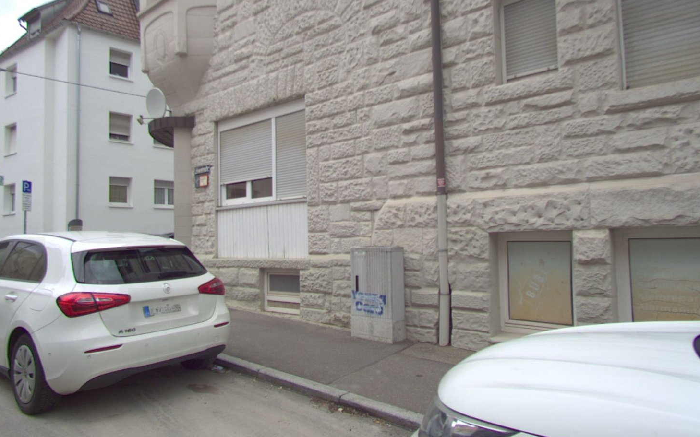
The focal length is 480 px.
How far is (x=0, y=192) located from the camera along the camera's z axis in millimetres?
21918

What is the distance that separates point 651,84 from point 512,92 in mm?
1230

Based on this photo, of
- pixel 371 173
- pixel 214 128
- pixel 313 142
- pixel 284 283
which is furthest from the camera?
pixel 214 128

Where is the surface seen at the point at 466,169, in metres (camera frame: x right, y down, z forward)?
(1.32, -0.54, 5.51)

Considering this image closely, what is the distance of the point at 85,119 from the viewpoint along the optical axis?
19344 millimetres

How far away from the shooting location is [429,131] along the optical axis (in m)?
5.80

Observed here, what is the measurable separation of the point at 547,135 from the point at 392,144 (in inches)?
72.2

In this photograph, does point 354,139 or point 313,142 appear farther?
point 313,142

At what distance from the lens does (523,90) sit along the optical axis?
5.07m

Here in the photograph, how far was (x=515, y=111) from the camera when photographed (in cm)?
517

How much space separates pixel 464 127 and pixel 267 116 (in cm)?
347

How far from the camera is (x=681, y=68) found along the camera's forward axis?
4510 millimetres

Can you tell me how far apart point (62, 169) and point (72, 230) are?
8.27 ft

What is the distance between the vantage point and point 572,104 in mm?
4865

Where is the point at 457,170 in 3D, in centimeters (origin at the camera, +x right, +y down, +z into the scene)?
(122, -54, 554)

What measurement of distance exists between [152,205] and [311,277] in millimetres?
16793

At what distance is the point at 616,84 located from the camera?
4.64 m

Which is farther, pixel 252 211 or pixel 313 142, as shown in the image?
pixel 252 211

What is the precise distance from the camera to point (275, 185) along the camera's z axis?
322 inches

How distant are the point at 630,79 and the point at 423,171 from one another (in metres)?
2.21

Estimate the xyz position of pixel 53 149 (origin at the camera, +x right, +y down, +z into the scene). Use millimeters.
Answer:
(-12896, -2903, 20055)

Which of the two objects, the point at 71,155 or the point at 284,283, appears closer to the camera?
the point at 284,283

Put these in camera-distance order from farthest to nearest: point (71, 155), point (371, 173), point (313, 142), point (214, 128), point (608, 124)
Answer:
point (71, 155)
point (214, 128)
point (313, 142)
point (371, 173)
point (608, 124)
